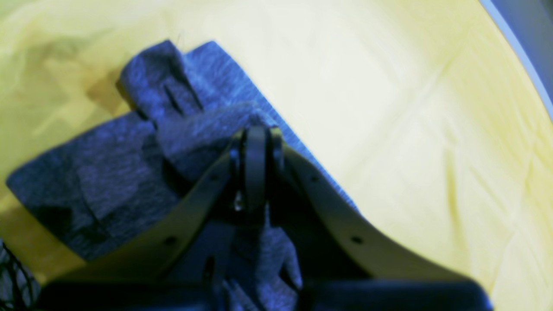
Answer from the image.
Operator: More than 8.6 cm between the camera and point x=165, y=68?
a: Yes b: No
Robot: a
